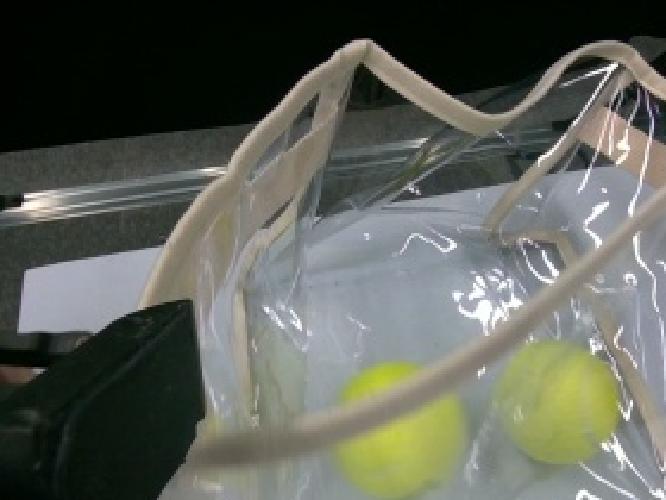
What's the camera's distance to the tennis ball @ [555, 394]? about 11.1 inches
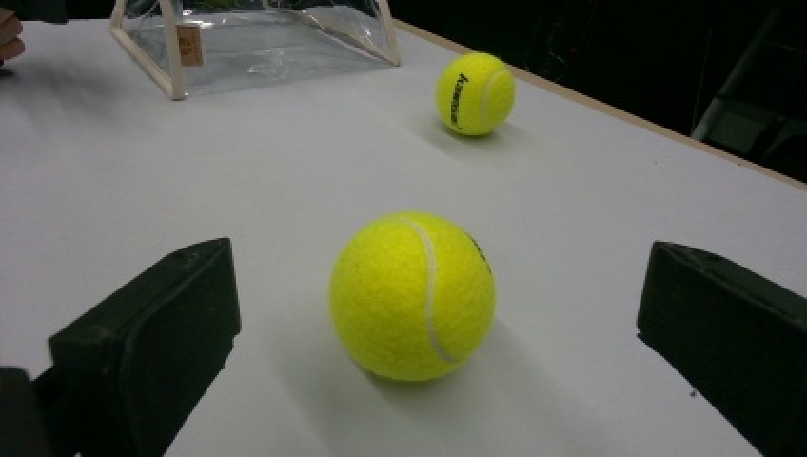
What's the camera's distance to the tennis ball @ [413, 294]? about 5.4 inches
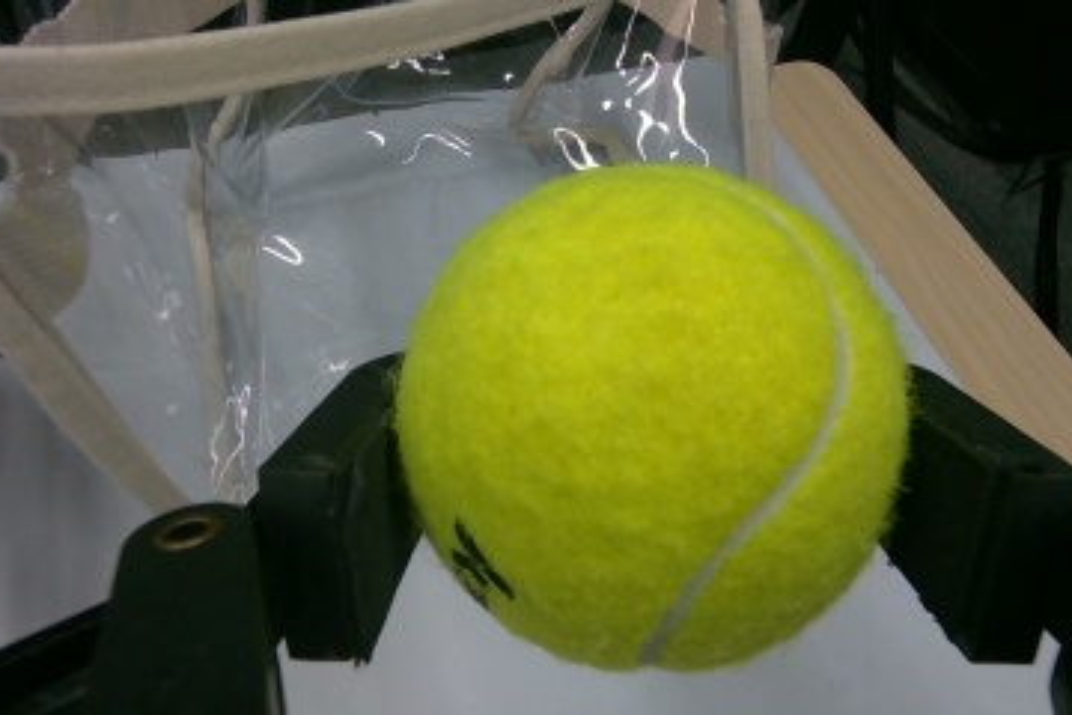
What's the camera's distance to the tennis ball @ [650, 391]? about 2.4 inches
